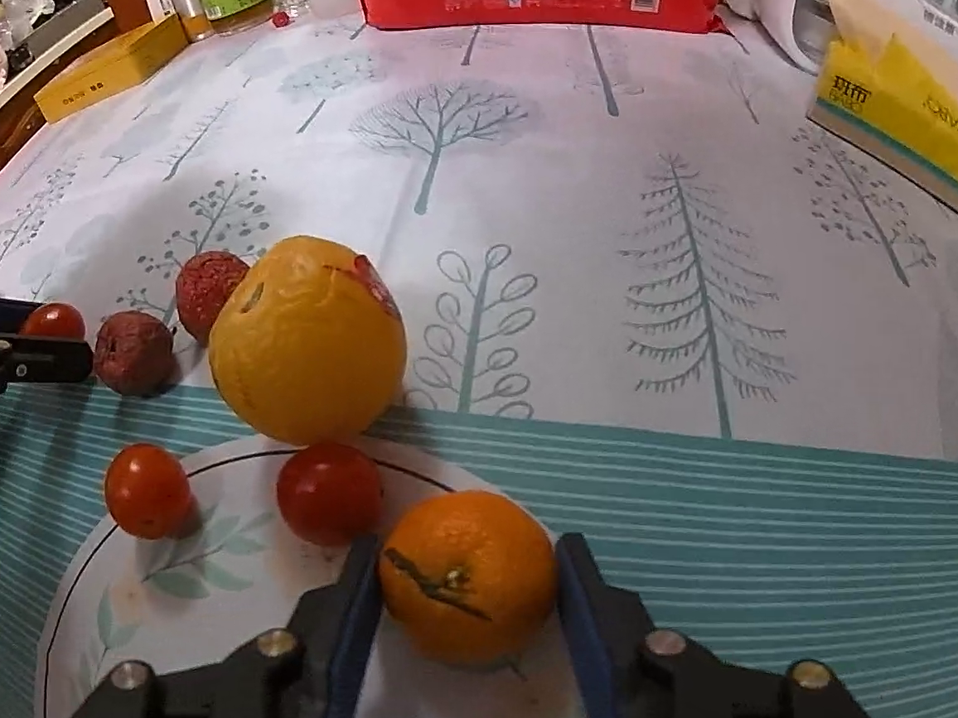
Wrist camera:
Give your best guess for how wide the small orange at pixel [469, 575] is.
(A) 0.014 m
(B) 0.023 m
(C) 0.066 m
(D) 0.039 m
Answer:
D
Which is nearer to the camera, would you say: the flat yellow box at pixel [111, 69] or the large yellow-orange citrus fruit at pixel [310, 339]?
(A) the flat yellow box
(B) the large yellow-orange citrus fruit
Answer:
B
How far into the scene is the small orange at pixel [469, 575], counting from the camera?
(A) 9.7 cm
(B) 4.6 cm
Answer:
A
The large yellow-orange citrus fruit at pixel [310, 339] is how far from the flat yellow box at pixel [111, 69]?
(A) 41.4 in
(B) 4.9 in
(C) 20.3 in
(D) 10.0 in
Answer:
C
